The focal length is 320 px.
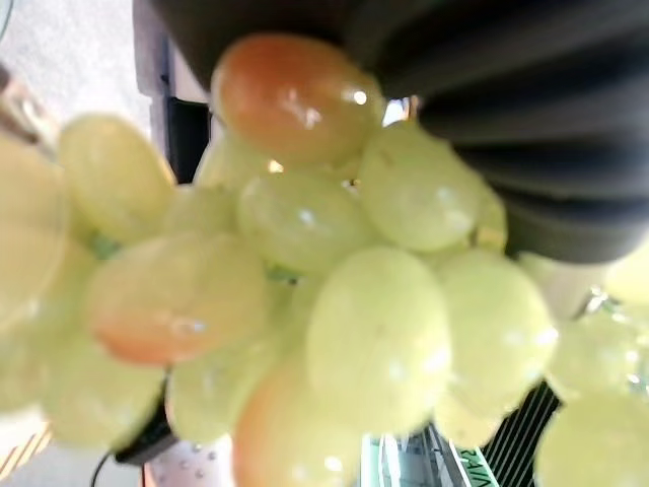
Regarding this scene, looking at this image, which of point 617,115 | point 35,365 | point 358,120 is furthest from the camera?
point 35,365

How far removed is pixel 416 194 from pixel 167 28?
0.064 m

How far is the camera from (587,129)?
5.3 centimetres

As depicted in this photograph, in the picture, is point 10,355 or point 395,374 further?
point 10,355

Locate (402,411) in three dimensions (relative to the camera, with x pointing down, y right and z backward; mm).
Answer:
(35, 16, -74)

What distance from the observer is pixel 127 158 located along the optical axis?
87mm

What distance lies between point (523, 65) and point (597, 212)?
3.4 centimetres

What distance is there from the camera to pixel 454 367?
8.1cm

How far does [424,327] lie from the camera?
0.242 ft

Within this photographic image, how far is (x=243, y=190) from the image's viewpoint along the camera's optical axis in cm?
8.6

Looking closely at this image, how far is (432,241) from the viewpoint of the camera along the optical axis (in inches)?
3.00

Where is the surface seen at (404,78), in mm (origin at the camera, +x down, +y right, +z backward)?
(-38, 15, -65)

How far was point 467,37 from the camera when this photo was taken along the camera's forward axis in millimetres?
54

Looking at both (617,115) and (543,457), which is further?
(543,457)

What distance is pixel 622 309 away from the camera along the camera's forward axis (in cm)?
8.9

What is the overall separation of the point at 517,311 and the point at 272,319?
0.062 m

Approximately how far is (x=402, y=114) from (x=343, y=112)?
1.9 centimetres

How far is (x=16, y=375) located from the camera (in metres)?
0.102

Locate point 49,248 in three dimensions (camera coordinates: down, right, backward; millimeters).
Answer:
(-4, -76, -85)

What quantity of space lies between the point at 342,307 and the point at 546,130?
0.182 feet

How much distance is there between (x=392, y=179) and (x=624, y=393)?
0.093m

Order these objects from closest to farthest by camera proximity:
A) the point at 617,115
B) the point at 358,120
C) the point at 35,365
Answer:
the point at 617,115 < the point at 358,120 < the point at 35,365

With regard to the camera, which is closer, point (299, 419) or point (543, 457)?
point (299, 419)
